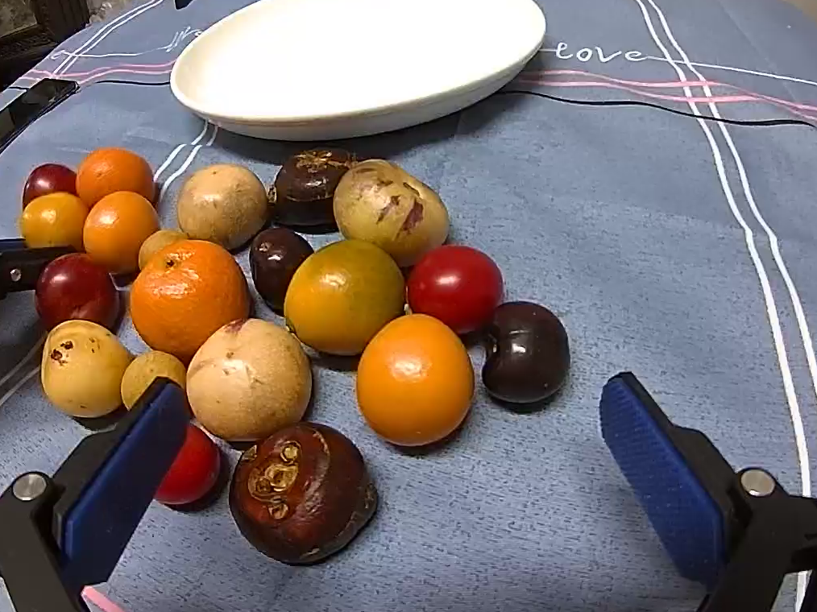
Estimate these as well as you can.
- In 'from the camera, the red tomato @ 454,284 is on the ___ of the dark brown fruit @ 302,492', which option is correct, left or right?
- Right.
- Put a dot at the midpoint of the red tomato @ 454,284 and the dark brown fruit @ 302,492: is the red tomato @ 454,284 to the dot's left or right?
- Right.
